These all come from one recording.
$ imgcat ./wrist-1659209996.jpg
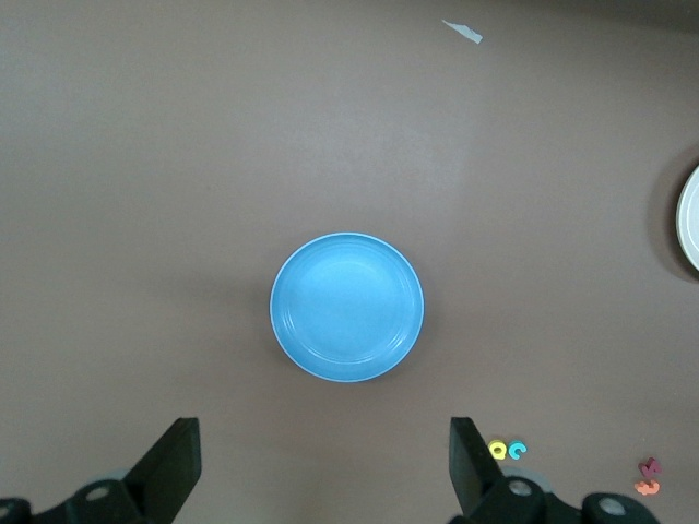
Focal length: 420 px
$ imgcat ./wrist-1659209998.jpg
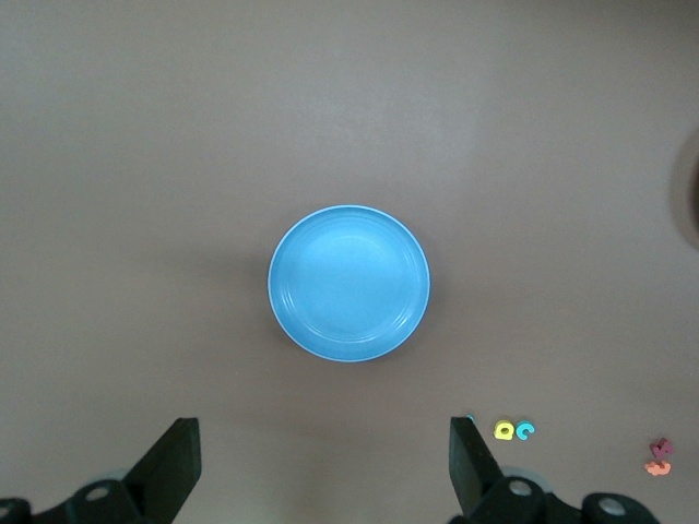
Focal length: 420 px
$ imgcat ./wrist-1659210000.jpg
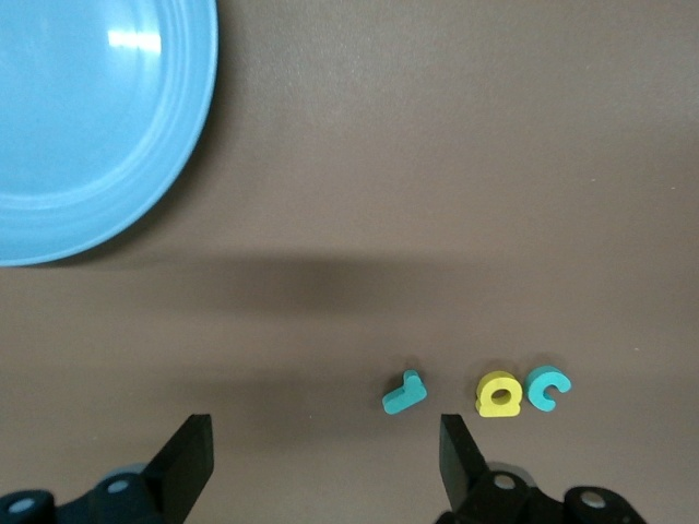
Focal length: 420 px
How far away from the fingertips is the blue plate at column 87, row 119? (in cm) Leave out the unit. 16.9
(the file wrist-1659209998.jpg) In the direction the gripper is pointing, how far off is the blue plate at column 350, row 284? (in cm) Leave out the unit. 37.6
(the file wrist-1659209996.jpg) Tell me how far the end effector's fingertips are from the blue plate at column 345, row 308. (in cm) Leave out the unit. 40.1
